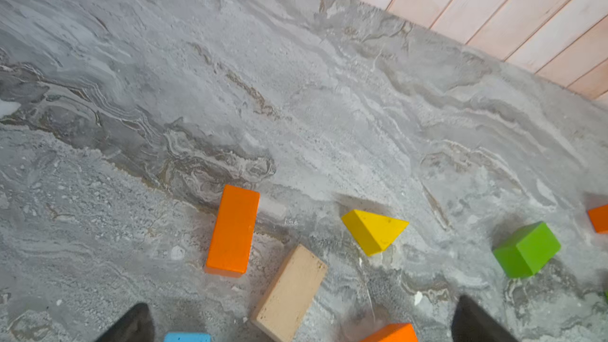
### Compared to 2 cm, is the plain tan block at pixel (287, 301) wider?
yes

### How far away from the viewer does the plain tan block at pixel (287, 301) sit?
roughly 22.8 cm

